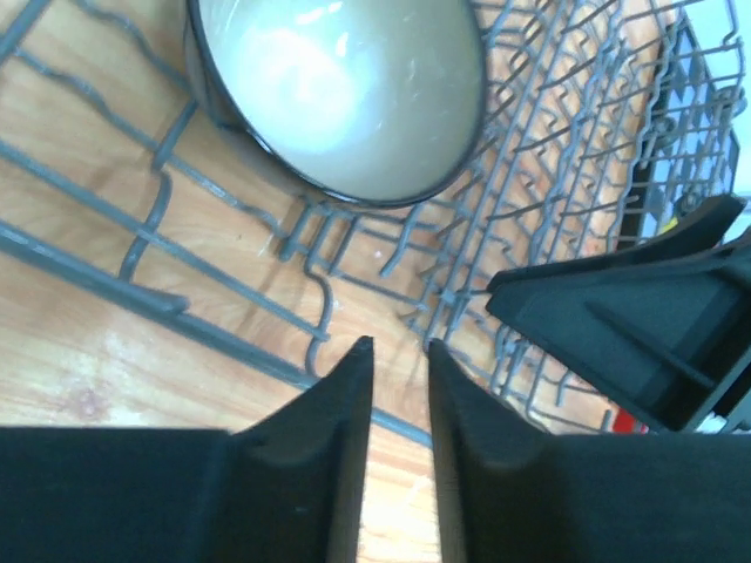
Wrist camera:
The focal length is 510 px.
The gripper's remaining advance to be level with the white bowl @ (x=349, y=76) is 12.4 cm.
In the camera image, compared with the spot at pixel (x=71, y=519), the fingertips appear higher.
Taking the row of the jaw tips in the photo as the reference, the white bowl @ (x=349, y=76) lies above it.
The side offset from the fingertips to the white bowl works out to 2.4 cm to the left.
